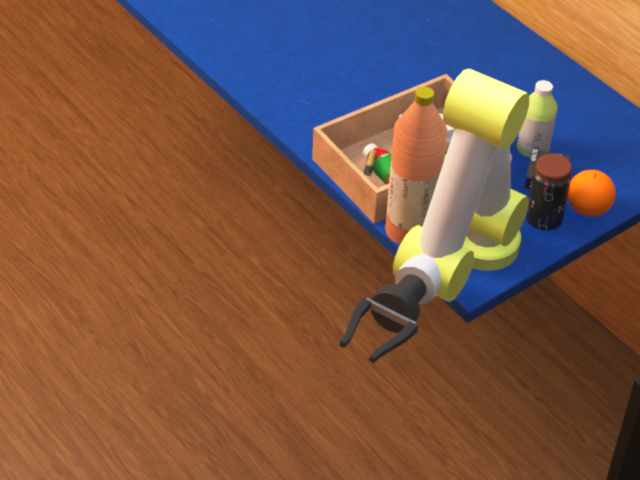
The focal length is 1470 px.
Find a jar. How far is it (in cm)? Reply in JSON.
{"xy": [549, 192], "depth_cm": 252.2}
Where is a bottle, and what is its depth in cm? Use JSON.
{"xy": [538, 121], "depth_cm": 266.7}
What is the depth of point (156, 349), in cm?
323.4
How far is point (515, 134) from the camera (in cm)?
226.8
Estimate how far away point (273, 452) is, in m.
3.05
